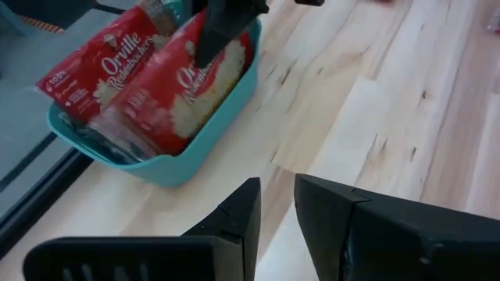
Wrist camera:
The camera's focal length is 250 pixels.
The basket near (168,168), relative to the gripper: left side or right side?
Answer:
left
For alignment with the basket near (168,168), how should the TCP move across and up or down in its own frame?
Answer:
Left 0.082 meters and down 0.038 meters.
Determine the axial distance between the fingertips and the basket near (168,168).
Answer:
Approx. 0.099 meters.
